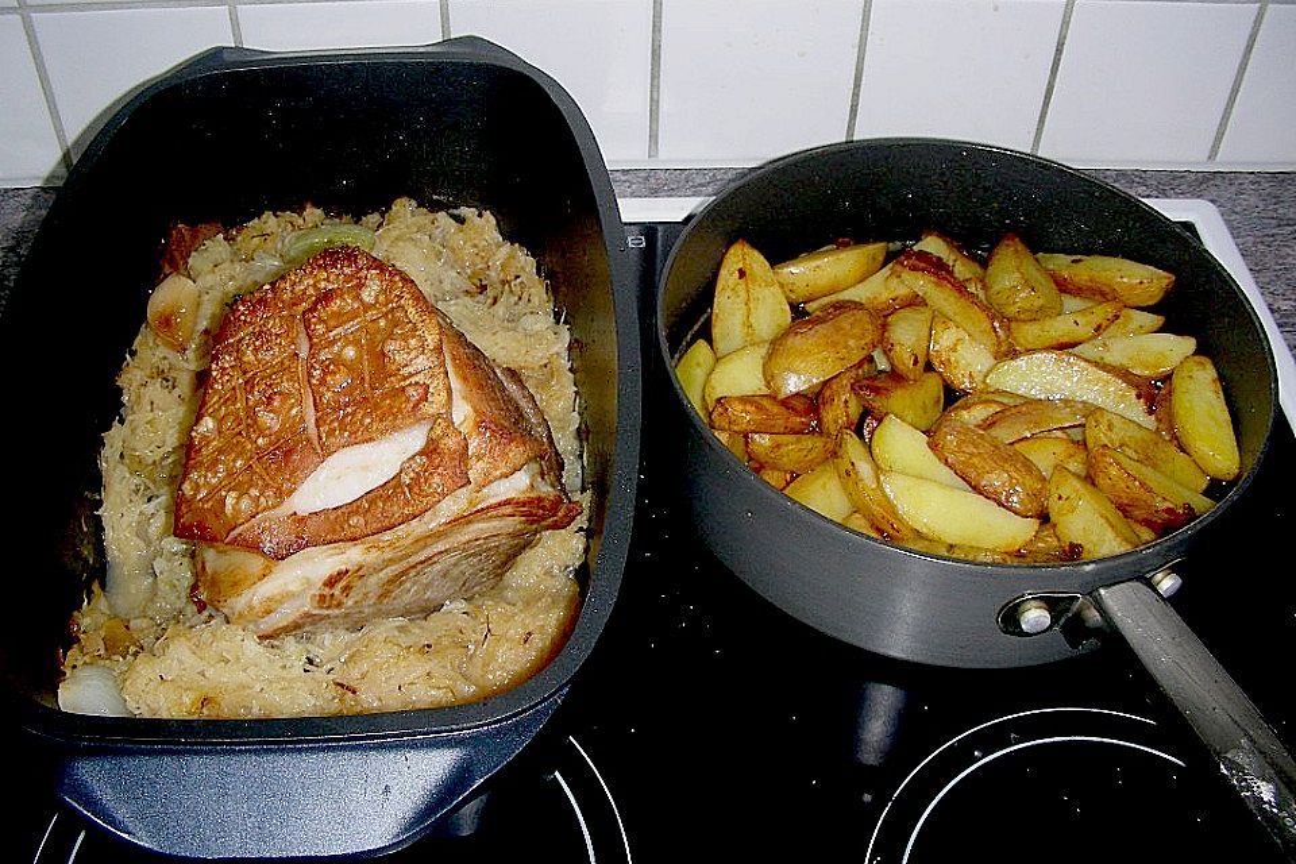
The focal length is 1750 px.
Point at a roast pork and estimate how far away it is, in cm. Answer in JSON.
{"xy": [357, 454], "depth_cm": 84.1}
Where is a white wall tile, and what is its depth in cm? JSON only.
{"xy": [118, 54], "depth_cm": 108.7}
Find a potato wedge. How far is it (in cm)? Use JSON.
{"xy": [1071, 382], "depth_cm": 95.9}
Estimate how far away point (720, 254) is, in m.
0.999
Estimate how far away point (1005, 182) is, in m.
1.012
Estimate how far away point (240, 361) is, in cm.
87.2
